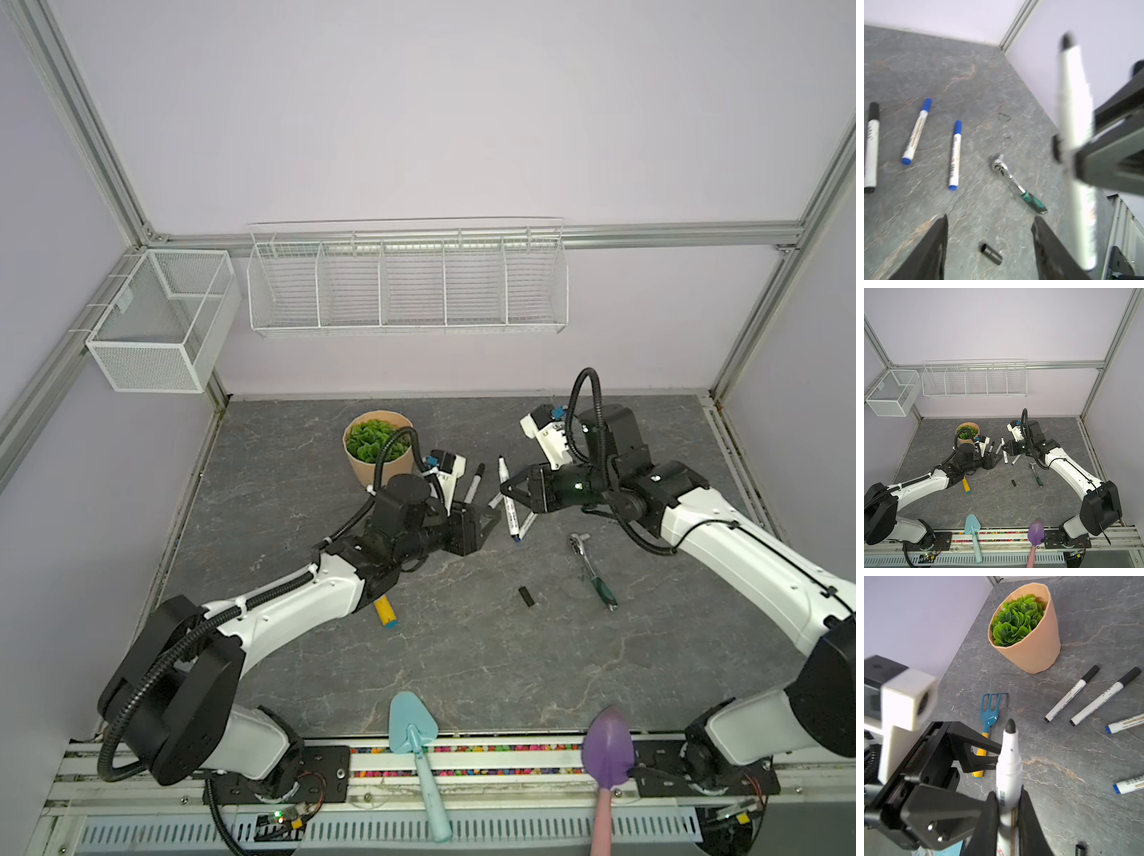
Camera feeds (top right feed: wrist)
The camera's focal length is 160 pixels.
1. If the end effector should aim straight at the loose black cap located at (991,254), what in-plane move is needed?
It needs 0.9 cm right and 16.8 cm down.
2. Determine if the end effector, advanced 4 cm along its pointing direction, would still be short of the loose black cap located at (991,254).
Yes
3. In 3D, how far are the fingertips from the green-handled ratchet located at (1020,186)?
Looks like 24.9 cm.
